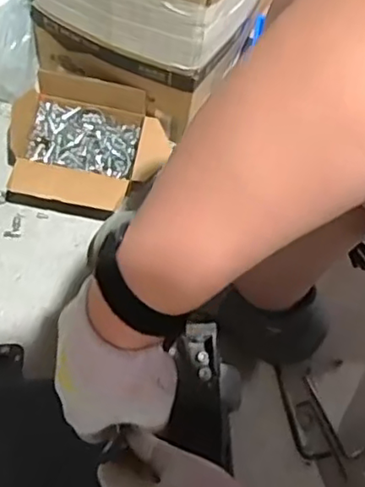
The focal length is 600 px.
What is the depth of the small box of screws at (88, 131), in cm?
85.3
